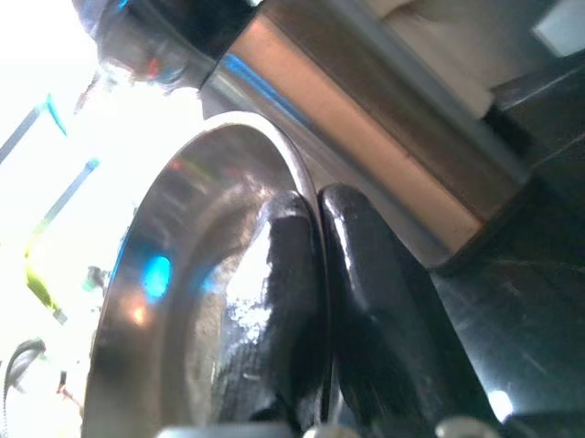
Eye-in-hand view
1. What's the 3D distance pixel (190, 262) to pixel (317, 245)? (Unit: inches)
5.6 inches
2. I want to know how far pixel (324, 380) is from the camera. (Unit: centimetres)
6.8 centimetres
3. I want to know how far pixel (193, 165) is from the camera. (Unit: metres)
0.181 metres
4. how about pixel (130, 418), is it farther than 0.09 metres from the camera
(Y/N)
Y
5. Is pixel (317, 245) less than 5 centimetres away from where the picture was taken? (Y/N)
N
